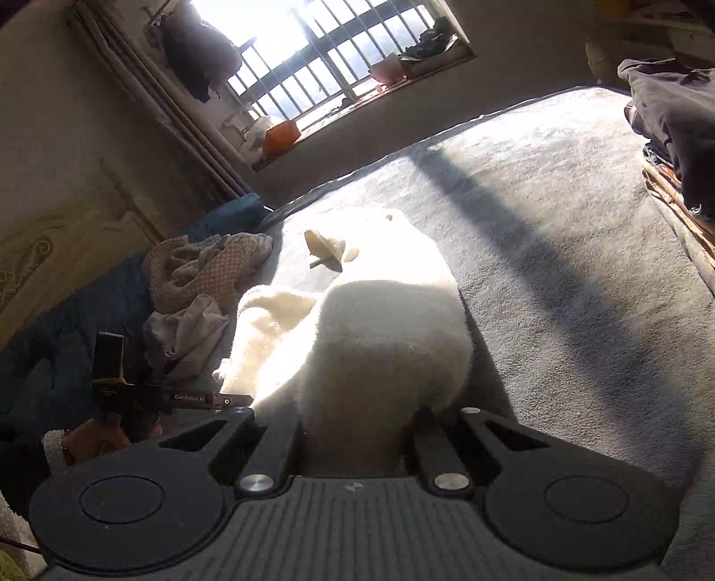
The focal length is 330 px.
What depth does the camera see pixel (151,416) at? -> 280 millimeters.
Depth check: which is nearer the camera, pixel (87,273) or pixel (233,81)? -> Pixel (87,273).
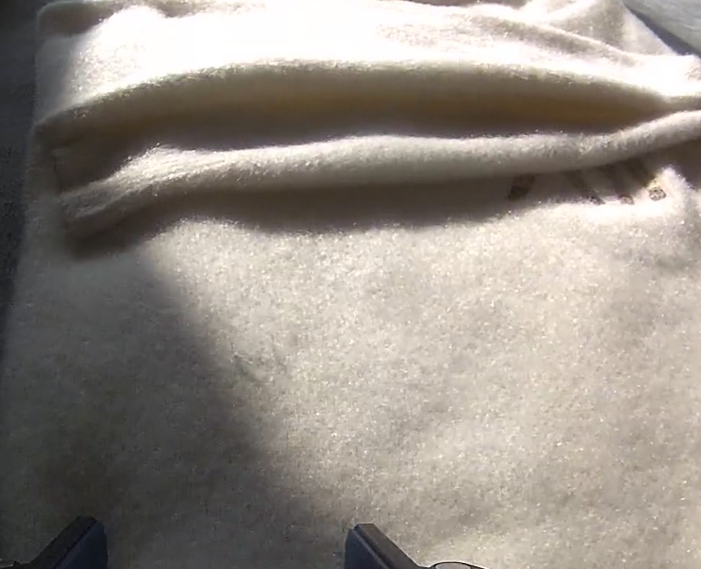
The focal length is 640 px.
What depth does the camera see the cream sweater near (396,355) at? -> 204 millimeters.
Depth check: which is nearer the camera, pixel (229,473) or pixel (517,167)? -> Pixel (229,473).
